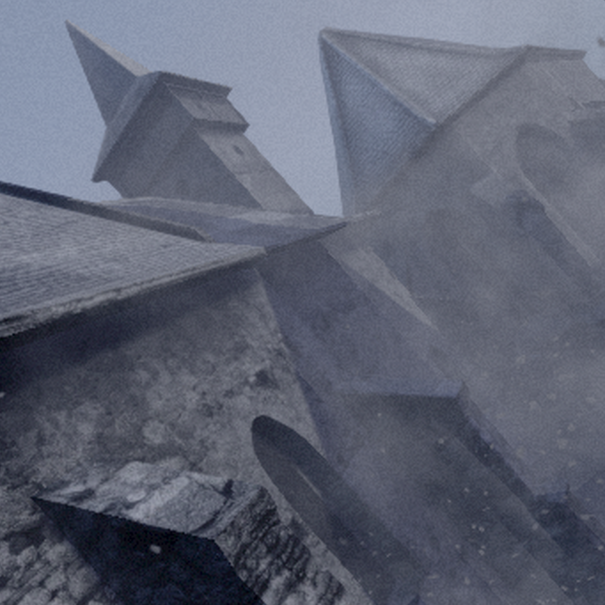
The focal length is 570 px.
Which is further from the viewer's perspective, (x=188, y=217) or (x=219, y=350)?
(x=188, y=217)

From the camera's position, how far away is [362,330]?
34.6 feet

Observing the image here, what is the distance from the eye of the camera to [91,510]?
146 inches

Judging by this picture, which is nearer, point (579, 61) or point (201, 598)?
point (201, 598)

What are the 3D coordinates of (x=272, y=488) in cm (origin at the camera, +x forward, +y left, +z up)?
(562, 31, -193)

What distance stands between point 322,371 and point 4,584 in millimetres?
5016

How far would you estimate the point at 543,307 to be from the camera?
13.5 m

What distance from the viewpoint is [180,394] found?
18.6 ft

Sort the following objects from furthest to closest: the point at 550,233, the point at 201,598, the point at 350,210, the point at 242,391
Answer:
the point at 350,210, the point at 550,233, the point at 242,391, the point at 201,598

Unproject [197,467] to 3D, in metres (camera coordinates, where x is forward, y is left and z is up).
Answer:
(5.16, 0.98, -1.56)

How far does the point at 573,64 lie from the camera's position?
19.5 metres

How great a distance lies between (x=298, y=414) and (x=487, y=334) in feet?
25.8

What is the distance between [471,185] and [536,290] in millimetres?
2829

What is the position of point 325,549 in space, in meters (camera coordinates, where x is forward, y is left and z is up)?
(5.52, -0.24, -2.54)

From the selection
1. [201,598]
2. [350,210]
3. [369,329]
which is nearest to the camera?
[201,598]

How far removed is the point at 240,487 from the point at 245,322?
12.0 ft

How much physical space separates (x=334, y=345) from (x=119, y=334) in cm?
443

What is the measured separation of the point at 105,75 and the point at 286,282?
14.7 meters

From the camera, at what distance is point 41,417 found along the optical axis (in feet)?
14.6

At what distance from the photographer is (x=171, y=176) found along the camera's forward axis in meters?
19.8

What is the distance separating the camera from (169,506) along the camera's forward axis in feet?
12.2

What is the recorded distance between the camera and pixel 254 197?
18826 mm

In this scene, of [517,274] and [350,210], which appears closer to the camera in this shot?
[517,274]
